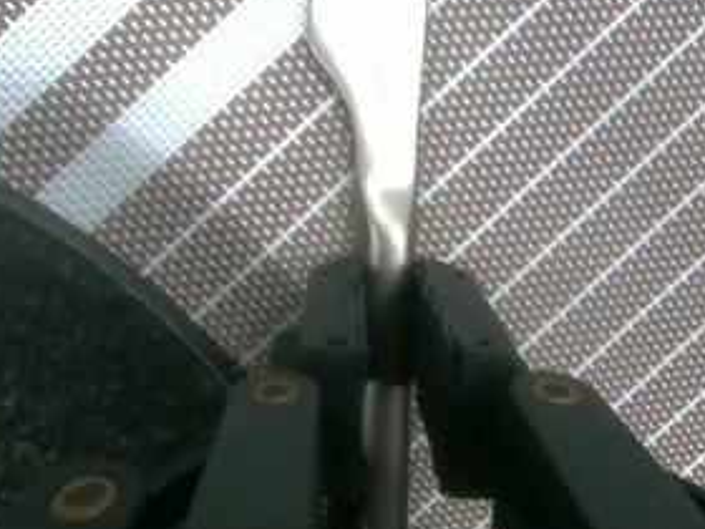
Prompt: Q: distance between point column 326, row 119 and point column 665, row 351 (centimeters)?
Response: Best guess: 9.4 centimeters.

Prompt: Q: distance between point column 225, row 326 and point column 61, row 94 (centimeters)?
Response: Best guess: 5.3 centimeters.

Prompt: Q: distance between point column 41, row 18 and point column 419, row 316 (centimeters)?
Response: Best guess: 8.5 centimeters.

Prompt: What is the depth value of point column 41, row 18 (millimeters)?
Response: Approximately 96 millimeters.

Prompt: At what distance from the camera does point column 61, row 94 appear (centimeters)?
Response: Roughly 9.8 centimeters from the viewpoint.

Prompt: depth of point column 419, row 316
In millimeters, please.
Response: Close to 88 millimeters.

